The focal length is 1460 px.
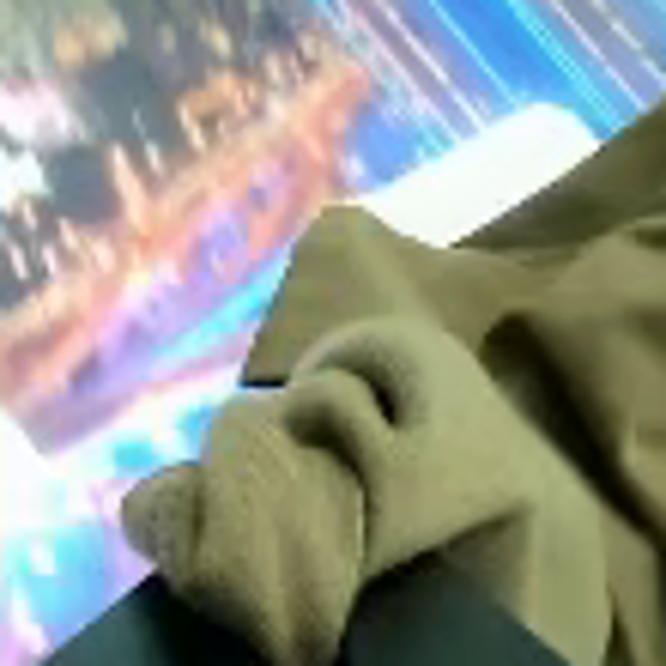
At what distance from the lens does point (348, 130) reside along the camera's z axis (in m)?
0.890

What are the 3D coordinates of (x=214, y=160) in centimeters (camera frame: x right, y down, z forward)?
(-6.7, -9.8, 81.9)

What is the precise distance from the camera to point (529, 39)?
1040 mm

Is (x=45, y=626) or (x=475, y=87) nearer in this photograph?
(x=45, y=626)

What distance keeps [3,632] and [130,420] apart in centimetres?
12.7

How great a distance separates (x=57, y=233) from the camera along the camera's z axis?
0.734 meters

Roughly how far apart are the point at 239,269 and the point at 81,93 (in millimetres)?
130

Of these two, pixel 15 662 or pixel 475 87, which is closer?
pixel 15 662

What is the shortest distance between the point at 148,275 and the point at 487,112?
0.319 metres

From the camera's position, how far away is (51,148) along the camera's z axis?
2.494 feet

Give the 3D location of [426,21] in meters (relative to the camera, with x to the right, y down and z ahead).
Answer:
(0.064, -0.212, 0.988)

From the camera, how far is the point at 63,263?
2.381 feet

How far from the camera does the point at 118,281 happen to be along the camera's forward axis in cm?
73.8

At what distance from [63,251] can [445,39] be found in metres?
0.370

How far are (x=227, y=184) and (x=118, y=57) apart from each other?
96 millimetres

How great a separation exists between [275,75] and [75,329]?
0.249 metres

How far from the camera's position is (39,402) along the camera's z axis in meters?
0.679

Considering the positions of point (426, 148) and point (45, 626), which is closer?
point (45, 626)

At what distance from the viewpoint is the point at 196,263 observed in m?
0.773

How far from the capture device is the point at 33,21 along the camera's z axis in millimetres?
799

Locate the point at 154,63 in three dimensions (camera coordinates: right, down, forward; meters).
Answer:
(-0.103, -0.155, 0.833)
